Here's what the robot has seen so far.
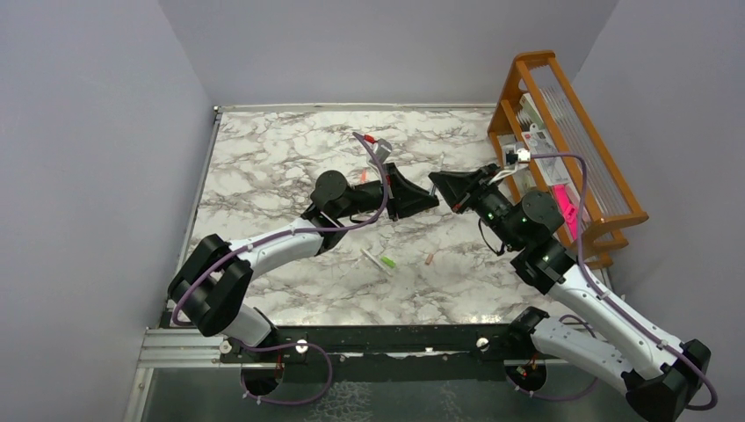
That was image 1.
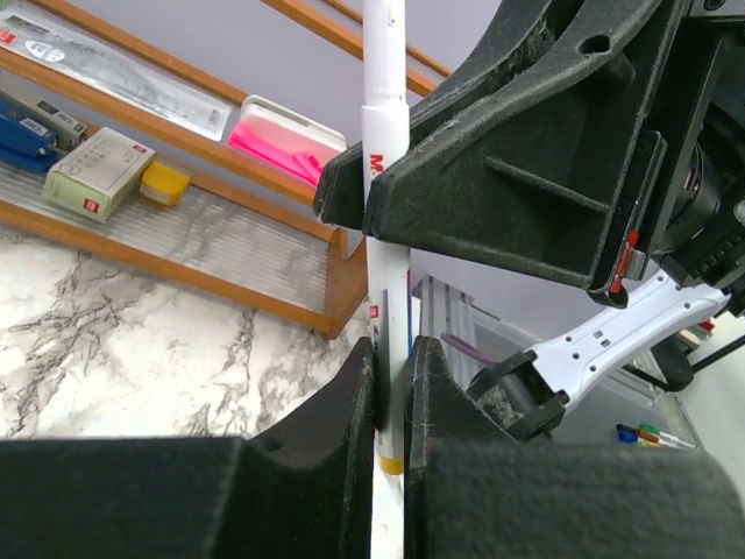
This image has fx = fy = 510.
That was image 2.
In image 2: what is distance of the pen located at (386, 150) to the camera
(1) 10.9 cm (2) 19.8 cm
1
